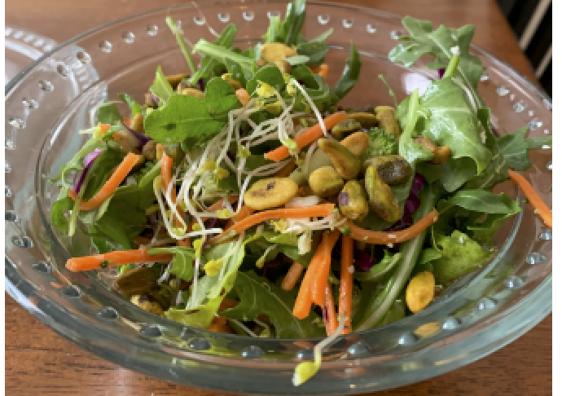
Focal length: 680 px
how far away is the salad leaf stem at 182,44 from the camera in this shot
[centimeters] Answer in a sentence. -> The camera's distance to the salad leaf stem at 182,44 comes out to 25.9 centimeters.
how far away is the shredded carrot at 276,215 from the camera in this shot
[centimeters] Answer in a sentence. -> The camera's distance to the shredded carrot at 276,215 comes out to 20.2 centimeters.
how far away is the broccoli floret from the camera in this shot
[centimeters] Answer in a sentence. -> The camera's distance to the broccoli floret comes out to 21.9 centimeters.
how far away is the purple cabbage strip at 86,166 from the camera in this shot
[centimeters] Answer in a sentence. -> The camera's distance to the purple cabbage strip at 86,166 comes out to 21.9 centimeters.
